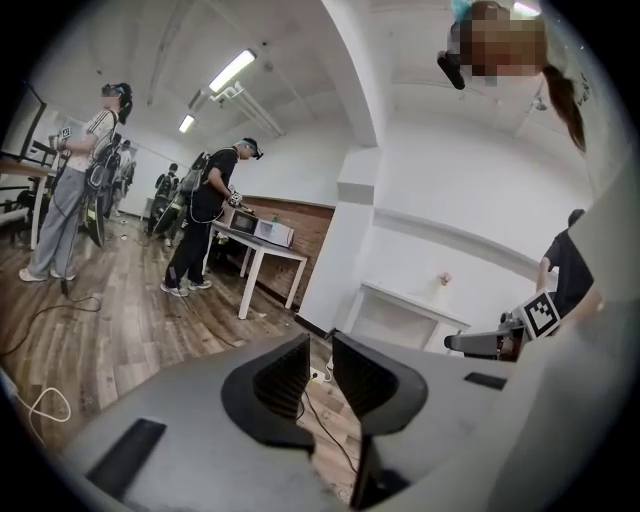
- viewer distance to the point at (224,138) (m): 3.4
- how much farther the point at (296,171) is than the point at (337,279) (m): 0.6
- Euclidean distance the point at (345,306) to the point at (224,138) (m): 5.5
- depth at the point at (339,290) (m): 1.5
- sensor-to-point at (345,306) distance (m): 1.6
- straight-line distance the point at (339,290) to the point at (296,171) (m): 1.9
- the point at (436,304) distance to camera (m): 1.2
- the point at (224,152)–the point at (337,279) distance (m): 1.7
